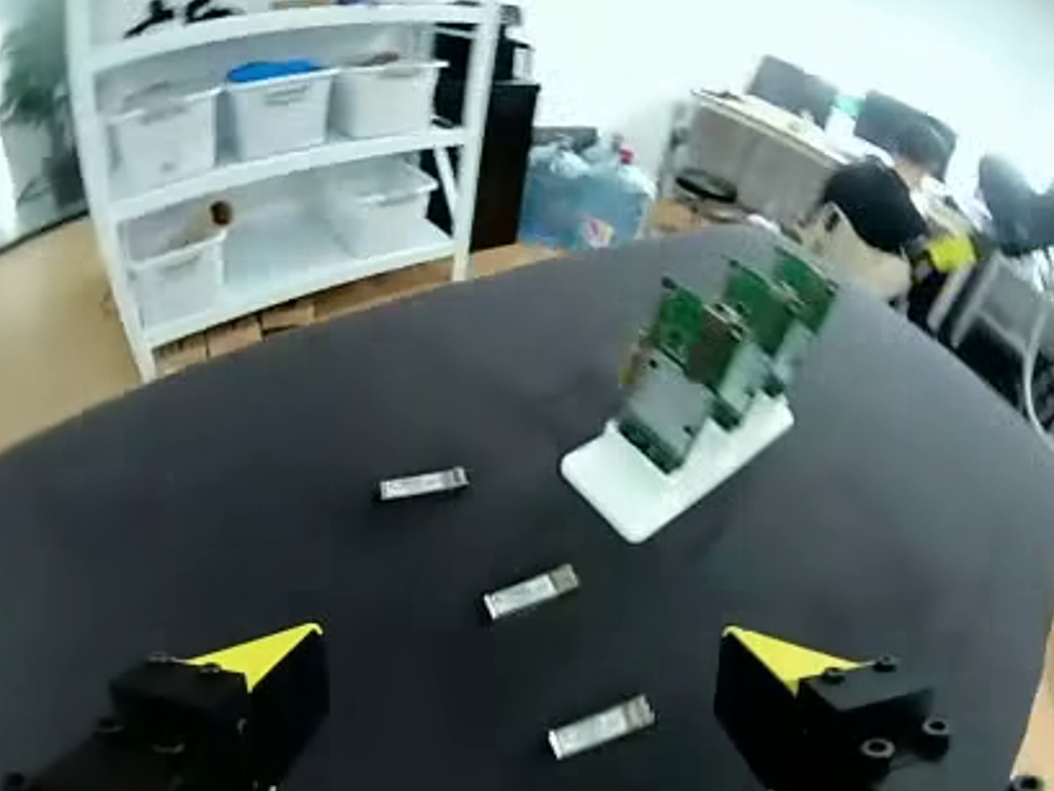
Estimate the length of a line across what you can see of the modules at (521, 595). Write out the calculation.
Real span ≈ 5.8 cm
Endpoints: (484, 610), (576, 575)
Apparent span = √((576 - 484)² + (610 - 575)²) = 98 px
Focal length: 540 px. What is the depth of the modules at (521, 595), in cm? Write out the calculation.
Depth = focal length · real span / apparent span = 540 · 5.8 / 98 = 32.0 cm
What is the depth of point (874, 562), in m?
0.354
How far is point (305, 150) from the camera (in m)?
1.222
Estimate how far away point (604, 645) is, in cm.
29.3
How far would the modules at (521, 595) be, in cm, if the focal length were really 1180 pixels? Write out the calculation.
Depth = focal length · real span / apparent span = 1180 · 5.8 / 98 = 69.8 cm
